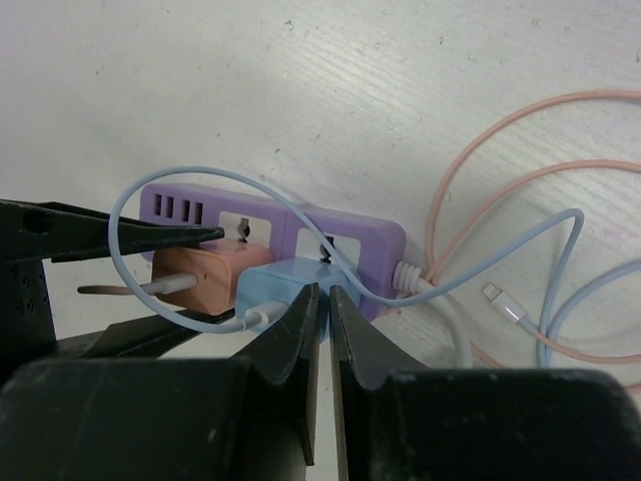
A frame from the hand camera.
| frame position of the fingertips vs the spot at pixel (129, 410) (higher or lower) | higher |
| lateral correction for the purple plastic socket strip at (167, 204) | left |
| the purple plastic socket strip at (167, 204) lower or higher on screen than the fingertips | higher |
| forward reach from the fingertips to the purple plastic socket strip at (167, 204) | 84 millimetres |
